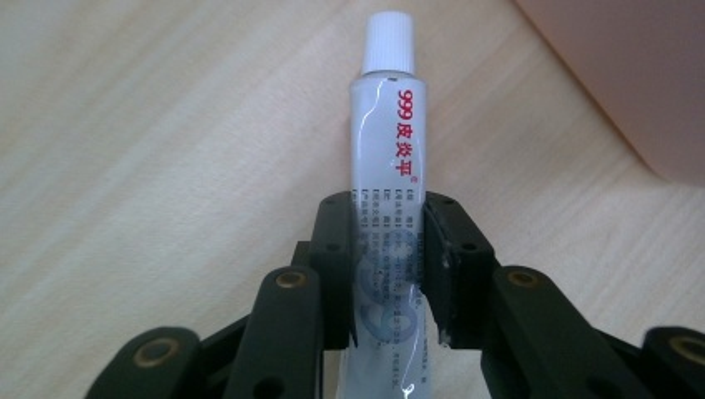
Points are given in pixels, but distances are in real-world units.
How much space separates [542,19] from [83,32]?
14.6 centimetres

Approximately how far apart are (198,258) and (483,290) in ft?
0.285

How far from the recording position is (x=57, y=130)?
0.363 feet

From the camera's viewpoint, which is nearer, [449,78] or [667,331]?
[667,331]

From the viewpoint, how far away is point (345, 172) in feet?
0.395

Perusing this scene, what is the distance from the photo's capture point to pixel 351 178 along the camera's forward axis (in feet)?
0.324

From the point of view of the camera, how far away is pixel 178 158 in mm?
115

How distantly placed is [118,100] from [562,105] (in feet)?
0.491

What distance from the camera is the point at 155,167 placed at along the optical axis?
4.49 inches

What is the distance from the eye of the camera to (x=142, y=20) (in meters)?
0.113

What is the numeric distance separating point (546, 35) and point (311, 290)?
11.6cm

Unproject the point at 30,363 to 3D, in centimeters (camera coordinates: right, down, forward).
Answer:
(-10.0, 5.1, 11.1)

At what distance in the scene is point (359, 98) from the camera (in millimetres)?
92

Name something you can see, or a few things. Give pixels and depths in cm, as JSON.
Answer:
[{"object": "table", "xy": [167, 150], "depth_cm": 11.4}]

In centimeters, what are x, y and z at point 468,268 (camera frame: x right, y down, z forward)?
(2.4, 1.4, 7.5)

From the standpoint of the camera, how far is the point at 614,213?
0.131 m

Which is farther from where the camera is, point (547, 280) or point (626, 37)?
point (626, 37)

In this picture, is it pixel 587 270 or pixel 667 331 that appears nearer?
pixel 667 331
